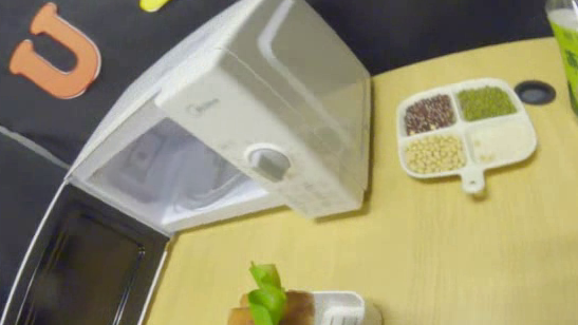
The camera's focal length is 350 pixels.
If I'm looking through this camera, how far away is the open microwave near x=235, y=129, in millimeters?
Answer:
280 mm
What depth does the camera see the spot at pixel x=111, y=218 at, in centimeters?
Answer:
52.3 cm
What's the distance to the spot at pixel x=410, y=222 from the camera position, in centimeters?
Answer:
32.1 cm
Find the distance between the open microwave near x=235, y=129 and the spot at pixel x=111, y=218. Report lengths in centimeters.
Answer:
38.3 cm
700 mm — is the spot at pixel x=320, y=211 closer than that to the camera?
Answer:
yes
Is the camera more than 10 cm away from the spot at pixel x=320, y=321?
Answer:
yes
